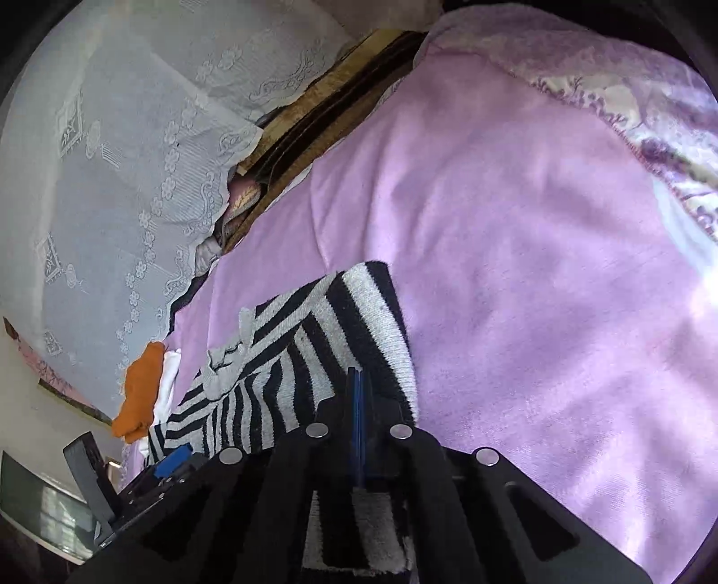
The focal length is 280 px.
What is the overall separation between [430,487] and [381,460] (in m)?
0.020

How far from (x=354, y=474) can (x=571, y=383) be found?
3.04 inches

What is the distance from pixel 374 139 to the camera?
0.778ft

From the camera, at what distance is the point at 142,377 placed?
0.435 m

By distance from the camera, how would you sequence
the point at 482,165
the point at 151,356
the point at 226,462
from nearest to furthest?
the point at 226,462
the point at 482,165
the point at 151,356

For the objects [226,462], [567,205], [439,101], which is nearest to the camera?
[226,462]

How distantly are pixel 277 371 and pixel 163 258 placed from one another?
2.012ft

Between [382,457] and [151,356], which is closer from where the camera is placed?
[382,457]

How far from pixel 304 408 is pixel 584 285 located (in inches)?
6.06

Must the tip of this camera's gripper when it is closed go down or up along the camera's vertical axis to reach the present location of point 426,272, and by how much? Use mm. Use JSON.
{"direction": "up", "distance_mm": 55}

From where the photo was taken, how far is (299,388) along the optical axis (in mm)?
160

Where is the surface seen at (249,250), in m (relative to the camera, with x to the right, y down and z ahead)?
(-0.151, -0.075, 0.352)

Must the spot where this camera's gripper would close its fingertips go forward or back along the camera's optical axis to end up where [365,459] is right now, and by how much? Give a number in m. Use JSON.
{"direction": "back", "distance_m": 0.055}

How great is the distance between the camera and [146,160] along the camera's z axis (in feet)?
1.270

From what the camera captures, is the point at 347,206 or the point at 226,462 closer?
the point at 226,462

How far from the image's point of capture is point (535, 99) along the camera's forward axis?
0.125 m

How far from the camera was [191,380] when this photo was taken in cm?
38.2

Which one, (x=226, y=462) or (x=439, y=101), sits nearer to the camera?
(x=226, y=462)

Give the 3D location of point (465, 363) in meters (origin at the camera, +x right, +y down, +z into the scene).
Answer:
(0.043, 0.023, 0.106)

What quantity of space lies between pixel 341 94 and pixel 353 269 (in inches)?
17.23

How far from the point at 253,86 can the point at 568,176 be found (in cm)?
49.6

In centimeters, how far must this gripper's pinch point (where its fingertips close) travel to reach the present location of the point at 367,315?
3.3

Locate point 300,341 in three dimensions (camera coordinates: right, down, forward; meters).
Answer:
(-0.039, 0.023, 0.174)

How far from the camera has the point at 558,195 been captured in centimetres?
10.2

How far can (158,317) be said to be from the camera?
663 millimetres

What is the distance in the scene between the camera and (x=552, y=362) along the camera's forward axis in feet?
0.265

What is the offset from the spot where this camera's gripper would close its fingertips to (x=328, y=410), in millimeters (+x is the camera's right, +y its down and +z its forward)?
(-13, 2, -32)
